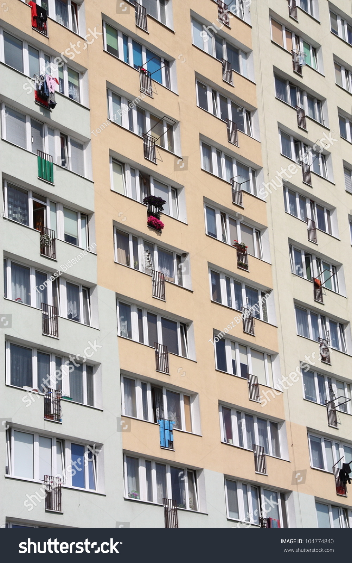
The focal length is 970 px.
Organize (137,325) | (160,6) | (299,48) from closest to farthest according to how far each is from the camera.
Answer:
(137,325), (160,6), (299,48)

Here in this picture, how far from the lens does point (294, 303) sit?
51.4 m

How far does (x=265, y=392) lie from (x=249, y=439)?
110 inches

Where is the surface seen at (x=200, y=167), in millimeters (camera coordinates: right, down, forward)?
(1226, -5668, 48250)

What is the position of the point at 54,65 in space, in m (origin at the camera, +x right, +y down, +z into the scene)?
(-5.27, -9.35, 42.03)

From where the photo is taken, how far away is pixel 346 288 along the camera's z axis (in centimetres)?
5581

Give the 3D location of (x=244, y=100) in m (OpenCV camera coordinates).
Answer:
(3.76, -9.93, 53.06)

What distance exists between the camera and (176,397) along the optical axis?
4272 cm

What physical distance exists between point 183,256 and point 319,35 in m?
22.6

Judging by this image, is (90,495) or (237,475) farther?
(237,475)

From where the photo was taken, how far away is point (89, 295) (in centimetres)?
4044

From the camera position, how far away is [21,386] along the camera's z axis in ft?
117

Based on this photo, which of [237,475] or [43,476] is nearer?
[43,476]

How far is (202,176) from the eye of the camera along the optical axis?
158ft

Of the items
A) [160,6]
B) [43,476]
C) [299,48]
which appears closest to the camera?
[43,476]

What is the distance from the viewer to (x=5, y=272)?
37156 millimetres

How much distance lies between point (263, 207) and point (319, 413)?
11226mm

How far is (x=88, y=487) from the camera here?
37.0 meters

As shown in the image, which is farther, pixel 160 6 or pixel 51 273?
pixel 160 6

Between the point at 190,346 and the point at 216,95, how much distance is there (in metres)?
15.0

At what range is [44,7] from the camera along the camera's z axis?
140 feet

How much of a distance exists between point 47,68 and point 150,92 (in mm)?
6716

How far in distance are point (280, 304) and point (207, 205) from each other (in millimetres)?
6525
